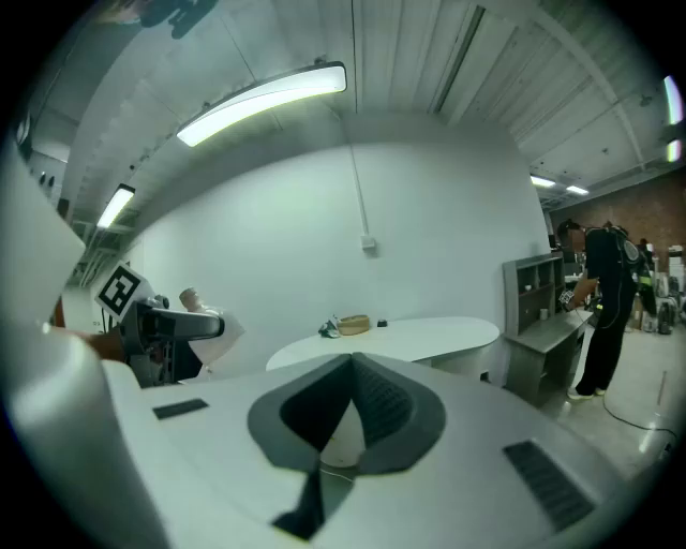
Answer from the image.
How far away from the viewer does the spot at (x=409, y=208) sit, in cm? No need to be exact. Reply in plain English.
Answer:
The spot at (x=409, y=208) sits 112 cm from the camera.
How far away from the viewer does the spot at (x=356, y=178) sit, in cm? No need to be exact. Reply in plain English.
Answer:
The spot at (x=356, y=178) sits 115 cm from the camera.
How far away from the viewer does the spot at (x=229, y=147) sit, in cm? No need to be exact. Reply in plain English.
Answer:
The spot at (x=229, y=147) sits 127 cm from the camera.
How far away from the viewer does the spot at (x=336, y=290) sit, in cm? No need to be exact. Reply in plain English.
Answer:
The spot at (x=336, y=290) sits 116 cm from the camera.
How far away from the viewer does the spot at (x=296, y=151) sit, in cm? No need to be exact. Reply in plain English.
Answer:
The spot at (x=296, y=151) sits 120 cm from the camera.
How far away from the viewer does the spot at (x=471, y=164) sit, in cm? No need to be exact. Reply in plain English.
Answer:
The spot at (x=471, y=164) sits 107 cm from the camera.
